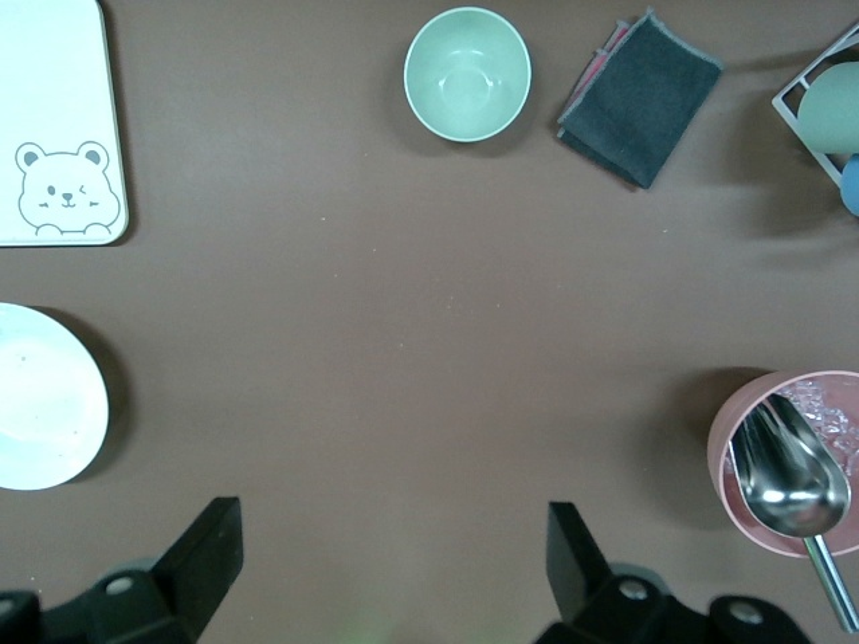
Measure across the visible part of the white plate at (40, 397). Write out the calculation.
Actual size ≈ 20.1 cm
Edges: (54, 319), (54, 486)
Size in pixels = 486 − 319 = 167 px
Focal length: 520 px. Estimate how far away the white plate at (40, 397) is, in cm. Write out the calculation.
Distance from the camera = focal length × actual size ÷ size in pixels = 520 × 20.1 ÷ 167 = 62.6 cm
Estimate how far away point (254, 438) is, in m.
0.623
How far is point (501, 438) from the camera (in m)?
0.611
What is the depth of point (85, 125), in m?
0.560
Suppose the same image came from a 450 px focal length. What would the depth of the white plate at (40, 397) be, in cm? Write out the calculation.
Distance from the camera = focal length × actual size ÷ size in pixels = 450 × 20.1 ÷ 167 = 54.2 cm
